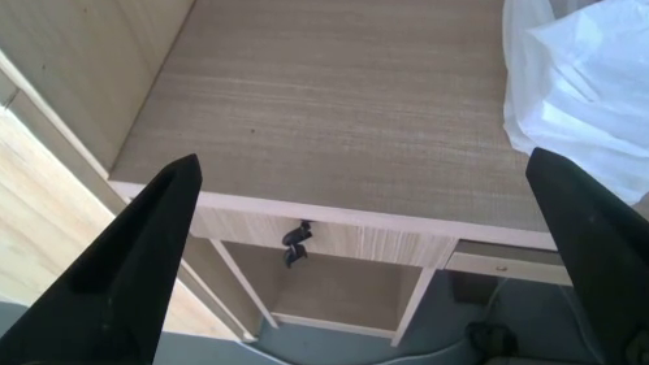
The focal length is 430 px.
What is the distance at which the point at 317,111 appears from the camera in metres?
0.407

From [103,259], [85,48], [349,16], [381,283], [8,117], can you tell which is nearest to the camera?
[103,259]

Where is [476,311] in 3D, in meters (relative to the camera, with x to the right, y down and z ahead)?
(0.357, 0.303, 0.995)

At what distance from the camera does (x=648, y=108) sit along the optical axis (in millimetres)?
277

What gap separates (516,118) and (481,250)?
0.146 m

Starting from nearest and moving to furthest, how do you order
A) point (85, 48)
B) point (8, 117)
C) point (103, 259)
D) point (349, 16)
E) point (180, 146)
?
point (103, 259), point (8, 117), point (85, 48), point (180, 146), point (349, 16)

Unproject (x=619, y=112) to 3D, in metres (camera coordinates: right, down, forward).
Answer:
(0.202, -0.048, 0.289)

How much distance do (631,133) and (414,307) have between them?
0.454 metres

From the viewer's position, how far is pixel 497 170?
0.369m

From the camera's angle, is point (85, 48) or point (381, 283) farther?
point (381, 283)

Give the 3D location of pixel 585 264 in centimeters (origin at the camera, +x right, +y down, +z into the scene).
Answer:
(6.1, 1.9, 9.8)

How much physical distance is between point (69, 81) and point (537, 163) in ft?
1.103

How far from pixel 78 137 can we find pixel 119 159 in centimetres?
5.2

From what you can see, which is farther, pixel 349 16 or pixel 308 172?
pixel 349 16

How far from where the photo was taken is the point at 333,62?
441 mm

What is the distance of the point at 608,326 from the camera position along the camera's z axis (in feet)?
0.298

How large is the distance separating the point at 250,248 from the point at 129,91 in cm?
37.4

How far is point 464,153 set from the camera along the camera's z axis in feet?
1.243

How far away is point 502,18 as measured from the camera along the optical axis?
1.543 feet

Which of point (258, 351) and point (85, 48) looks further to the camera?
point (258, 351)

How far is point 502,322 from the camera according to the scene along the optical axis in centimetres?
97.7

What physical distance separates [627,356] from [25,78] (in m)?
0.347

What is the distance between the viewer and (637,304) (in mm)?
81
